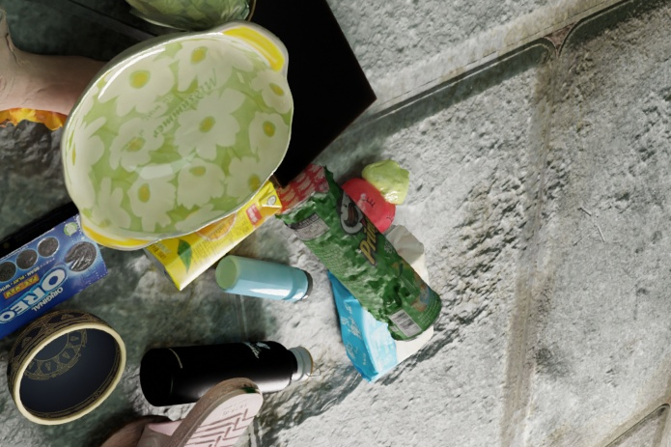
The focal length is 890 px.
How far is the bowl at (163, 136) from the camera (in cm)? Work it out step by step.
Edge pixels: (61, 137), (290, 137)
True span across the view ~ 18.2 cm
Span in pixels = 290 - 61 = 229 px
Distance from the camera = focal length * true span / span in pixels = 890 * 18.2 / 229 = 70.7 cm
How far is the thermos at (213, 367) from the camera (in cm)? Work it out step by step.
Edge pixels: (139, 381), (313, 363)
True span across the view ~ 19.6 cm
Span in pixels = sqrt((313 - 139)**2 + (381 - 363)**2) = 175 px
Distance from the camera = focal length * true span / span in pixels = 890 * 19.6 / 175 = 99.7 cm
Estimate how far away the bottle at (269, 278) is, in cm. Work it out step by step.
Edge pixels: (215, 271), (311, 287)
True span across the view ~ 10.7 cm
Span in pixels = sqrt((311 - 215)**2 + (287 - 271)**2) = 97 px
Distance from the camera = focal length * true span / span in pixels = 890 * 10.7 / 97 = 98.2 cm
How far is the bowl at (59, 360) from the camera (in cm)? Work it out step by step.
Edge pixels: (7, 366), (125, 366)
True span across the view ~ 11.1 cm
Span in pixels = 125 - 7 = 118 px
Distance from the camera = focal length * true span / span in pixels = 890 * 11.1 / 118 = 83.7 cm
